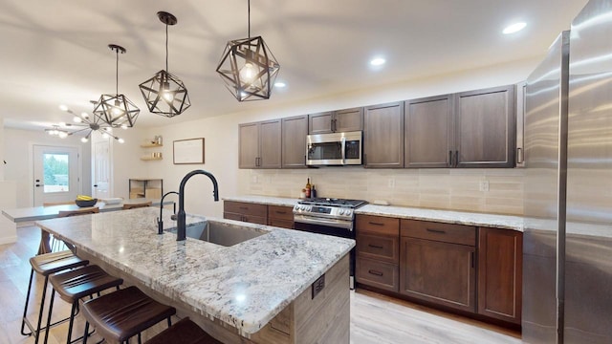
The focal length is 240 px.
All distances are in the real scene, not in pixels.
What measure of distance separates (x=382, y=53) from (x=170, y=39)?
1.90 meters

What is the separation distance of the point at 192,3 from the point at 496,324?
3.52m

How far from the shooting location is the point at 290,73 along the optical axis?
2.79 meters

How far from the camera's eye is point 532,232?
4.18 feet

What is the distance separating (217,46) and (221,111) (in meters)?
2.42

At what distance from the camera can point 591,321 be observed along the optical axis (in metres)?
0.75

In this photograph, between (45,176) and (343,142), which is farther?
(45,176)

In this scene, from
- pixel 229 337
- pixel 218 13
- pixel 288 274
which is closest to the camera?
pixel 288 274

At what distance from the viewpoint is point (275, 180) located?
411 centimetres

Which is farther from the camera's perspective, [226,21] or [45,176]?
[45,176]

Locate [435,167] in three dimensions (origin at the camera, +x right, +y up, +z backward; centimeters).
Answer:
(138, 5, -259)

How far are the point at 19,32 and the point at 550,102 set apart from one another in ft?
11.7

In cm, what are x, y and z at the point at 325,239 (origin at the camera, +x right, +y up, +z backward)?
(12, -43, -154)

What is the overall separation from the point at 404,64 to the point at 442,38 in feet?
1.71

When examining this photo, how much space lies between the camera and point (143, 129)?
20.7 feet

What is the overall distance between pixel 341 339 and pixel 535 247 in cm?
113

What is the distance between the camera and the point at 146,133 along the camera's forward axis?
6316 millimetres

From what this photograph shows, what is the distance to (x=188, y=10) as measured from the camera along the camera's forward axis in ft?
5.59

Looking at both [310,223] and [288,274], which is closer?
[288,274]

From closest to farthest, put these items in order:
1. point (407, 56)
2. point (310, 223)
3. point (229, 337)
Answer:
point (229, 337)
point (407, 56)
point (310, 223)

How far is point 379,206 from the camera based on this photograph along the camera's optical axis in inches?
116

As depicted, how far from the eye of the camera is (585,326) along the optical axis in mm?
776

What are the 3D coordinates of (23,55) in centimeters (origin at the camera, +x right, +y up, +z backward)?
(-273, 112, -235)
